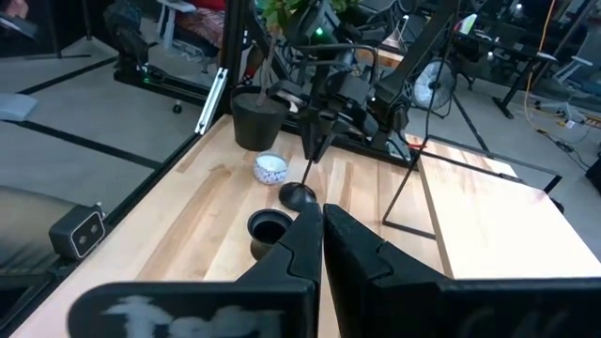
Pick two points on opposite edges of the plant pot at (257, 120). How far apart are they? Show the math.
Physical size ≈ 9.8 cm
Edge pixels: (231, 108), (278, 130)
Apparent size = √((278 - 231)² + (130 - 108)²) = 52 px
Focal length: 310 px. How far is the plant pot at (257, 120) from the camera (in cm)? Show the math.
Distance from the camera = focal length · physical size / apparent size = 310 · 9.8 / 52 = 58.4 cm
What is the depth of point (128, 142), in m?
1.860
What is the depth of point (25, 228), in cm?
56.7
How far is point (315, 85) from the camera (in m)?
0.455
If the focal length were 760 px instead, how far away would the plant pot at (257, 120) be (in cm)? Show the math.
Distance from the camera = focal length · physical size / apparent size = 760 · 9.8 / 52 = 143.2 cm
